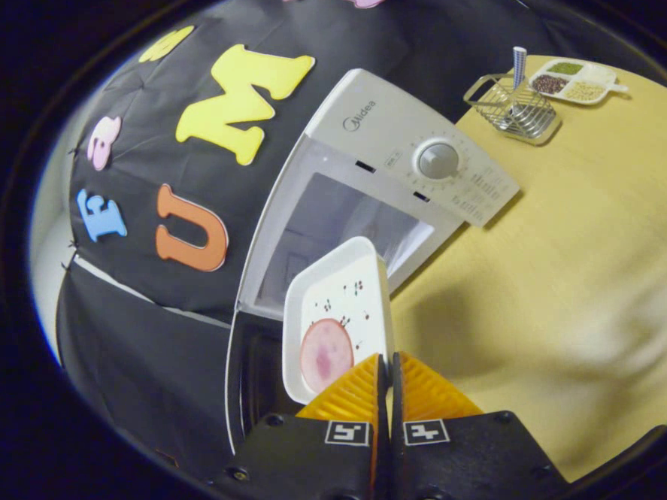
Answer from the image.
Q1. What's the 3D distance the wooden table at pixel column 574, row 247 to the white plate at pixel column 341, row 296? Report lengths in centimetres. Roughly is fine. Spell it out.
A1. Twenty-four centimetres.

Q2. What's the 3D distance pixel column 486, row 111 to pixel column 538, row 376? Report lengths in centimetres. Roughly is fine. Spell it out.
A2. Forty-one centimetres.

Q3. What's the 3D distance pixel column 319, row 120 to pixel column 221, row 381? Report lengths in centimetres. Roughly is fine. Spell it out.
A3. Ninety-three centimetres.

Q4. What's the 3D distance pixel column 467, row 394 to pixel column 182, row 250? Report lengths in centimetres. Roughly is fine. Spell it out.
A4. Eighty-three centimetres.

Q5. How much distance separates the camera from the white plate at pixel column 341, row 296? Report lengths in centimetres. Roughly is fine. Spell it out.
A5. Twenty-two centimetres.

